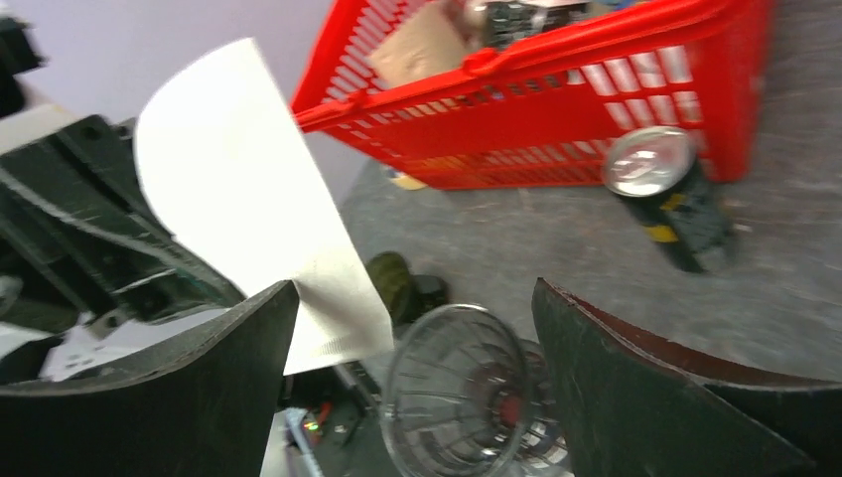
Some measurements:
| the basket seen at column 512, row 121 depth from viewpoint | 14.5 inches |
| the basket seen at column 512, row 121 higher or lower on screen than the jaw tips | higher |
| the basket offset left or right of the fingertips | 3.3 inches to the right |
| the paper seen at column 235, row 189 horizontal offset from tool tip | 2.5 inches to the left |
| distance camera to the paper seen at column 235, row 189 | 6.0 inches |
